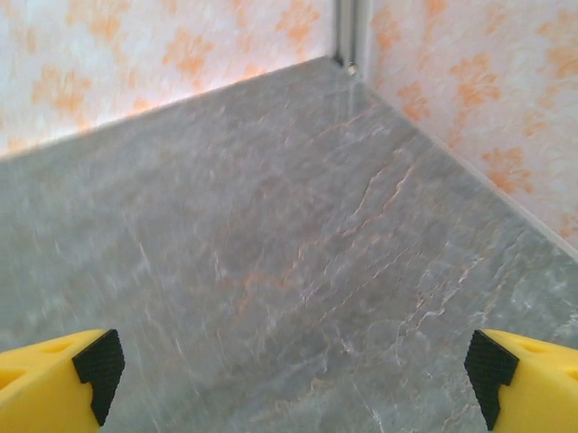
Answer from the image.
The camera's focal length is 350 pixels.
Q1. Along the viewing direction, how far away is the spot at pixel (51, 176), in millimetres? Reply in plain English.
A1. The camera sees the spot at pixel (51, 176) at a depth of 342 millimetres.

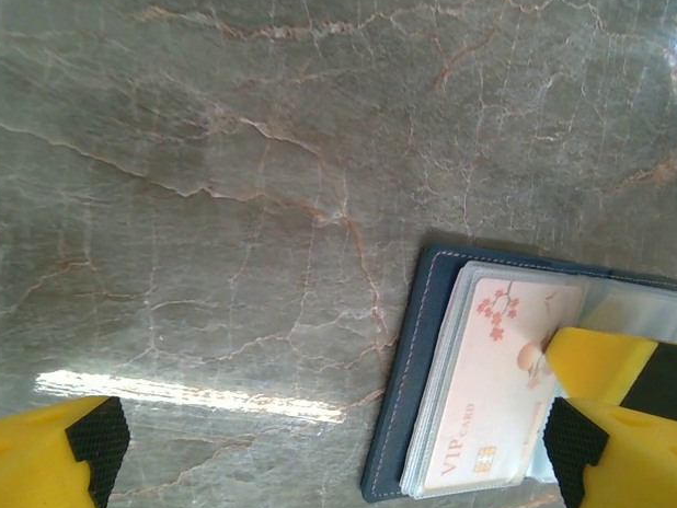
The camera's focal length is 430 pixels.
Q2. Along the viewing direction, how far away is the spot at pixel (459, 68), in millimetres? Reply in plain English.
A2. The camera sees the spot at pixel (459, 68) at a depth of 139 millimetres.

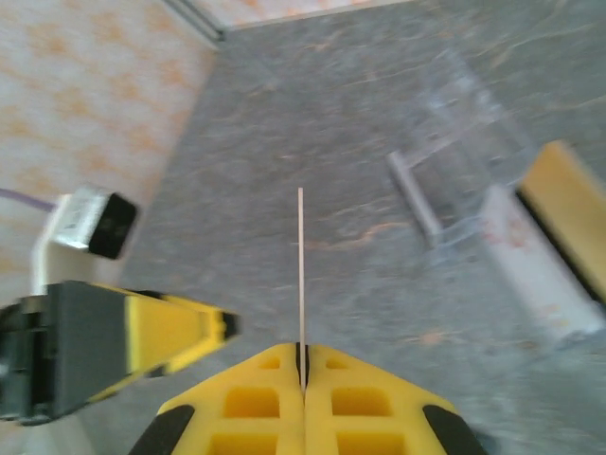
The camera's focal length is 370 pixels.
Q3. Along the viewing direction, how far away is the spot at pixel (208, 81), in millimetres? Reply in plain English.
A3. The camera sees the spot at pixel (208, 81) at a depth of 668 millimetres.

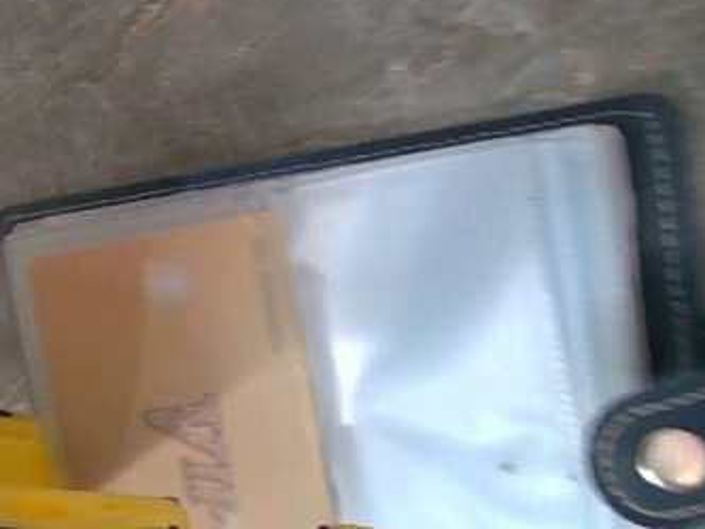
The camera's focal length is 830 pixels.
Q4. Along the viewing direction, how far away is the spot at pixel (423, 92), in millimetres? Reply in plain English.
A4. The camera sees the spot at pixel (423, 92) at a depth of 166 millimetres.

